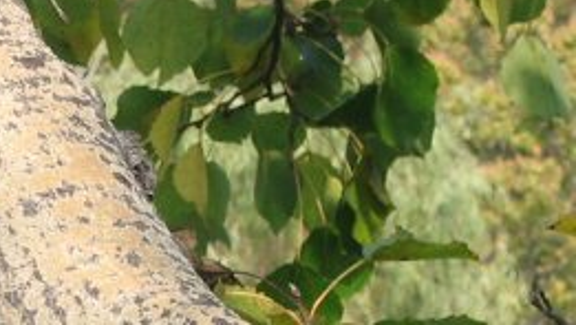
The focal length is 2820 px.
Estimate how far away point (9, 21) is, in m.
1.221
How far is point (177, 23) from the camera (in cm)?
195.7
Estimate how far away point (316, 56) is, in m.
2.030
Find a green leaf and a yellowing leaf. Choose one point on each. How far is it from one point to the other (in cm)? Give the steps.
Green leaf: pixel (407, 102), depth: about 195.2 cm
Yellowing leaf: pixel (193, 177), depth: about 205.6 cm
Offset across the image: about 15.5 cm
Depth offset = 205.6 - 195.2 = 10.4 cm
Distance = sqrt(offset across the image^2 + depth offset^2) = sqrt(15.5^2 + 10.4^2) = 18.7 cm
